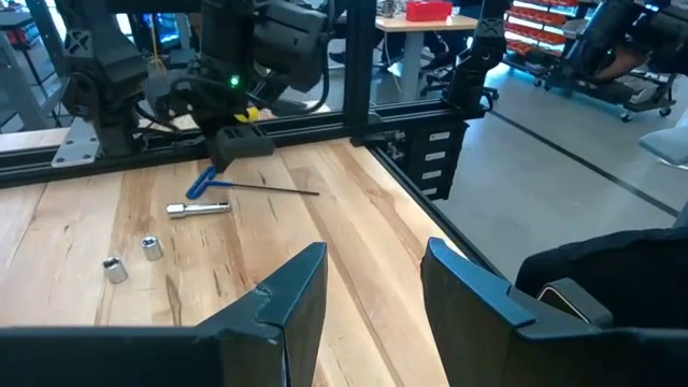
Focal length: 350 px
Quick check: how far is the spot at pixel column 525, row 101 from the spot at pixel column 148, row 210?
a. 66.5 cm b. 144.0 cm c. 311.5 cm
c
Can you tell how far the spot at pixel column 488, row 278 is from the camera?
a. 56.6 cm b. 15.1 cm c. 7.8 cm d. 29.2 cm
c
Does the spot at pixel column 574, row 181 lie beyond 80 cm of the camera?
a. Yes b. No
a
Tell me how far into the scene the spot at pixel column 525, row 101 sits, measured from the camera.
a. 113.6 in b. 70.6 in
a
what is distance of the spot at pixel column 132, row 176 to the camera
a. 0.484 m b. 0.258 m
a
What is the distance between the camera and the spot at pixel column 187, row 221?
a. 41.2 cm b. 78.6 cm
a
